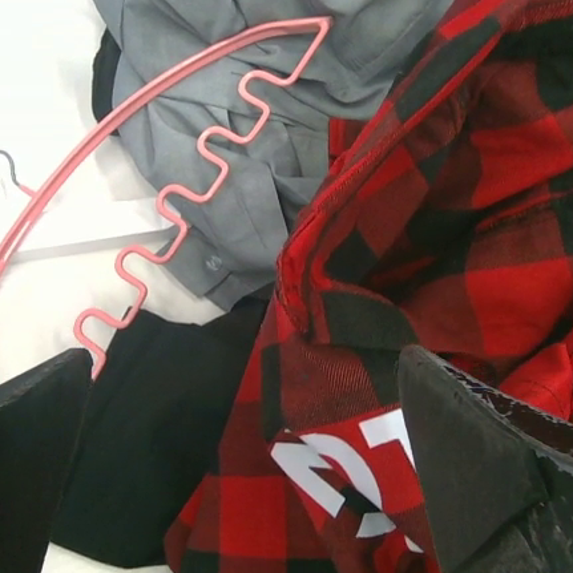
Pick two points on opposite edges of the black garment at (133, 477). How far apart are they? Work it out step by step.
Physical span ≈ 15.1 cm
Endpoints: (104, 561), (187, 325)
Span in pixels = √((187 - 104)² + (561 - 325)²) = 250 px
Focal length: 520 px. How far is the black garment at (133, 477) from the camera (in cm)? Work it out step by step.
Depth = focal length × physical span / span in pixels = 520 × 15.1 / 250 = 31.4 cm
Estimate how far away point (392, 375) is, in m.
0.189
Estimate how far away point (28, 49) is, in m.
0.465
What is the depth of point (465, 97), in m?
0.197
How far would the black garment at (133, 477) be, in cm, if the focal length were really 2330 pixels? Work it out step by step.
Depth = focal length × physical span / span in pixels = 2330 × 15.1 / 250 = 140.7 cm
